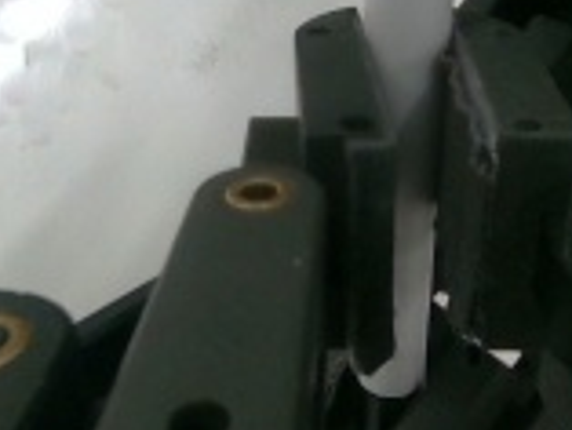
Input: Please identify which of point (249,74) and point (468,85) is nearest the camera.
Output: Point (468,85) is closest.
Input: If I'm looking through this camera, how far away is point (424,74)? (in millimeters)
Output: 103 millimeters or so.
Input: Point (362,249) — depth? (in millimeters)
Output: Close to 87 millimeters.
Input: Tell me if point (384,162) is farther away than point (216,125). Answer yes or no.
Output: no
